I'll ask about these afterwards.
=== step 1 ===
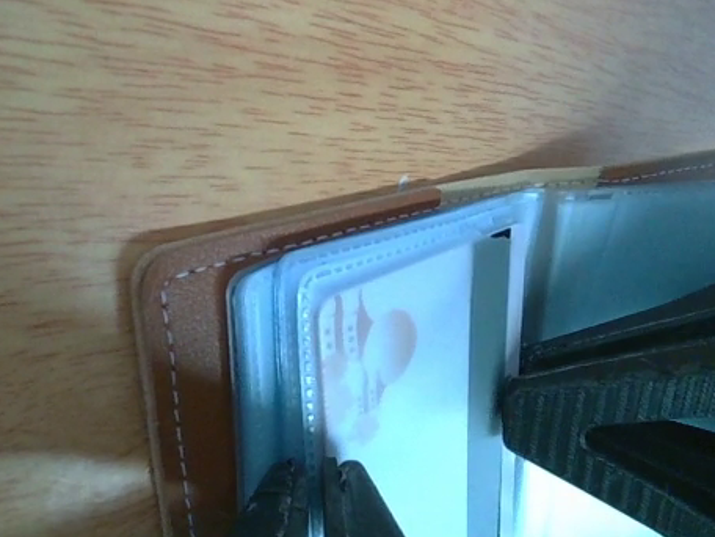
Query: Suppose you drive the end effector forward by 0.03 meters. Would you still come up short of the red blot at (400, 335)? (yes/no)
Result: no
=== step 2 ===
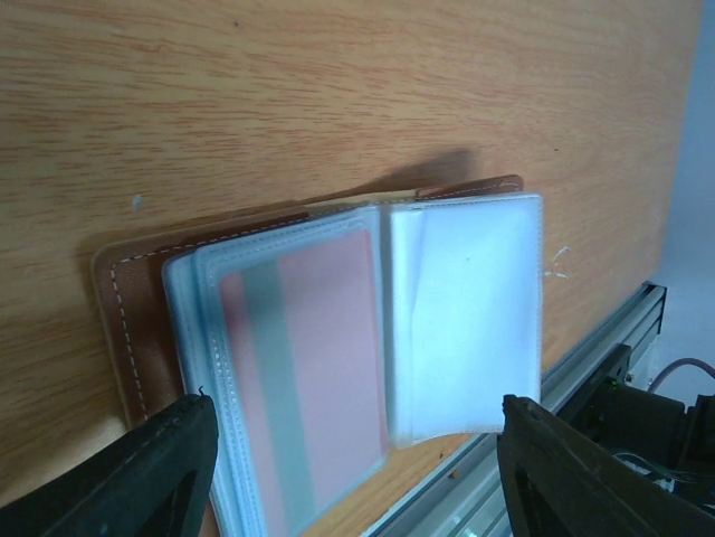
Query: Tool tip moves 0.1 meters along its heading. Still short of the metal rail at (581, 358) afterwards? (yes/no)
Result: yes
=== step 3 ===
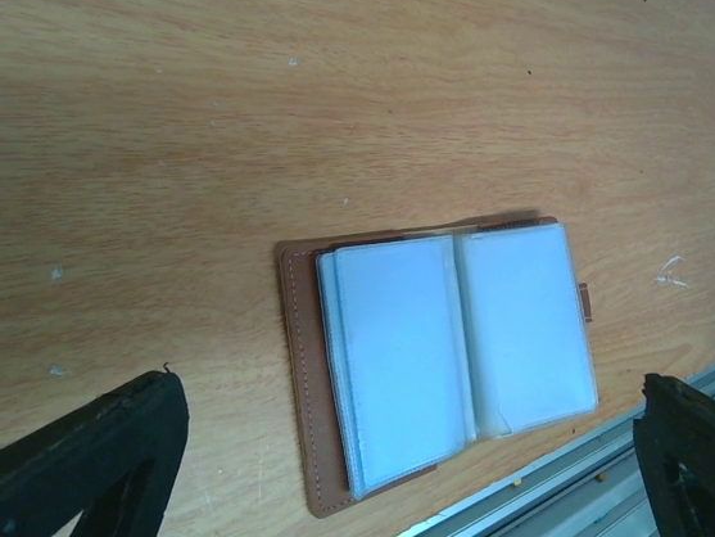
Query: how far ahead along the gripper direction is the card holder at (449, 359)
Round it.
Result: roughly 0.10 meters
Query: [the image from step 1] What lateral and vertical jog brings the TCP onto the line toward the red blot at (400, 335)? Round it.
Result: 0.01 meters right, 0.02 meters up
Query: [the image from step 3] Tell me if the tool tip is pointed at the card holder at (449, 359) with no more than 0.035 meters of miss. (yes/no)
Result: no
